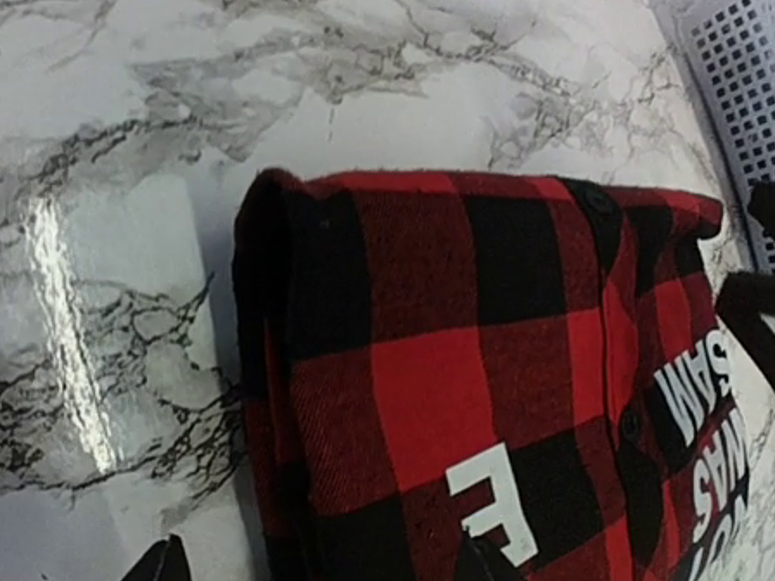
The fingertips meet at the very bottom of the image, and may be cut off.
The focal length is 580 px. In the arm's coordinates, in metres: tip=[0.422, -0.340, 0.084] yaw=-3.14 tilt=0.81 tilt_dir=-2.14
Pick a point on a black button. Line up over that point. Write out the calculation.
Black button: at (630, 419)
Going straight down, the gripper lands at: (197, 503)
Error right in the image ≈ 0.153 m
Error up in the image ≈ 0.016 m
Image right, in the arm's axes = (cos(yaw), sin(yaw)) = (cos(-3.14), sin(-3.14)) = (-1.000, -0.002)
Image up, in the arm's axes = (-sin(yaw), cos(yaw)) = (0.002, -1.000)
Move = error right × image right + error up × image up = 0.153 × (-1.000, -0.002) + 0.016 × (0.002, -1.000) = (-0.153, -0.016) m
Target = tip + move = (0.422, -0.340) + (-0.153, -0.016) = (0.269, -0.356) m
Length of the move = √((-0.153)² + (-0.016)²) = 0.154 m
Already lined up (within 0.02 m)? 0.154 ≥ 0.02, so no
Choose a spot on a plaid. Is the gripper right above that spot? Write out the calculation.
Plaid: at (435, 322)
Going straight down, the gripper lands at: (197, 503)
Error right in the image ≈ 0.050 m
Error up in the image ≈ 0.050 m
Image right, in the arm's axes = (cos(yaw), sin(yaw)) = (cos(-3.14), sin(-3.14)) = (-1.000, -0.002)
Image up, in the arm's axes = (-sin(yaw), cos(yaw)) = (0.002, -1.000)
Move = error right × image right + error up × image up = 0.050 × (-1.000, -0.002) + 0.050 × (0.002, -1.000) = (-0.050, -0.050) m
Target = tip + move = (0.422, -0.340) + (-0.050, -0.050) = (0.372, -0.390) m
Length of the move = √((-0.050)² + (-0.050)²) = 0.071 m
Lined up (within 0.02 m)? 0.071 ≥ 0.02, so no
